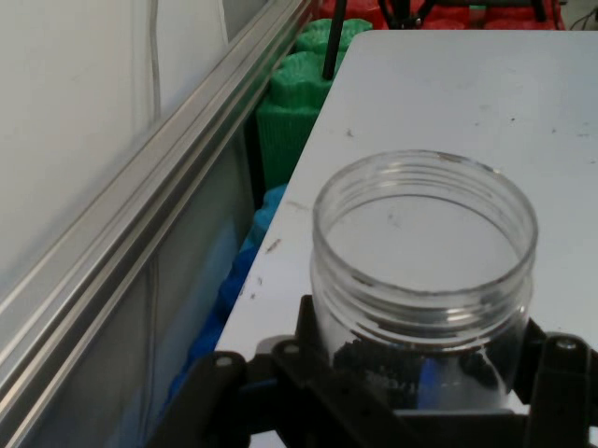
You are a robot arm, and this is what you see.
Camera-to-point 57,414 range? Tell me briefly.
Point 57,414 appears at a camera distance of 54.4 centimeters.
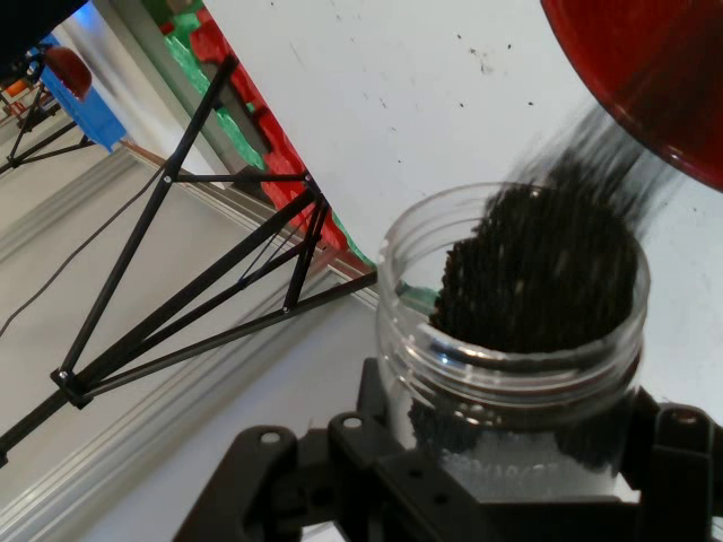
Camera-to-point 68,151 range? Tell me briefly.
Point 68,151 appears at a camera distance of 277.2 centimeters.
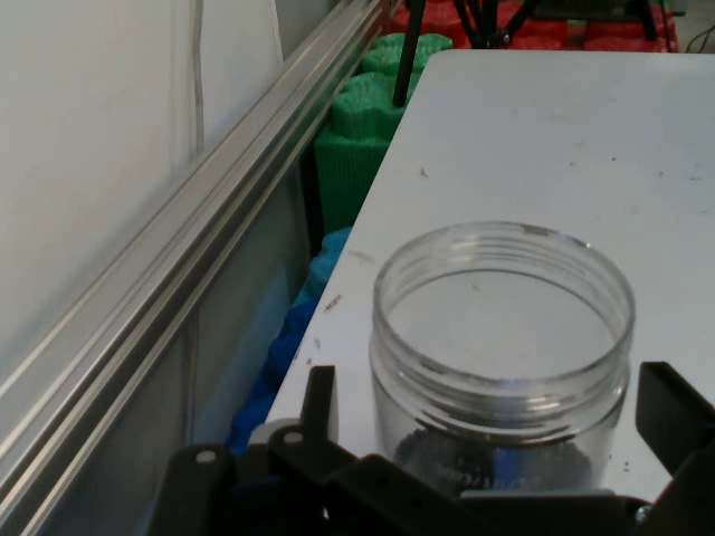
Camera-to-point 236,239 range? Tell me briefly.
Point 236,239 appears at a camera distance of 60.6 centimeters.
